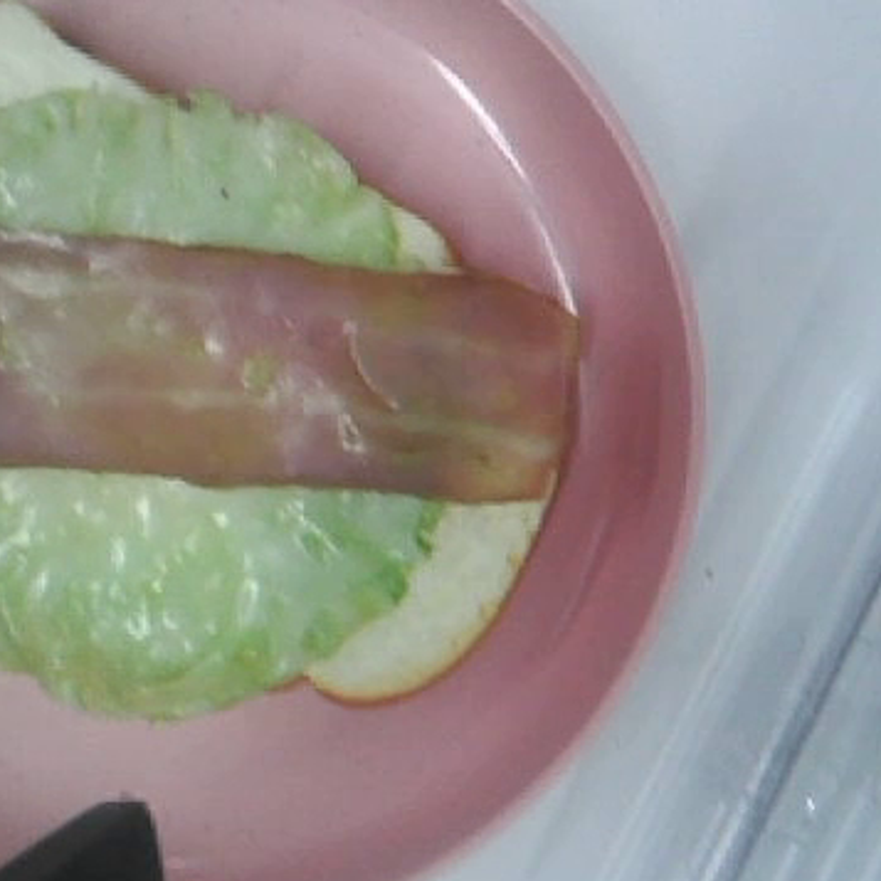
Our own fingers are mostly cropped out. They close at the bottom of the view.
* **the plate located at column 299, row 803 ahead of fingertips along the gripper's pointing direction:** 4.9 inches.
* **the plate located at column 299, row 803 side relative to gripper (left/right):** Left.
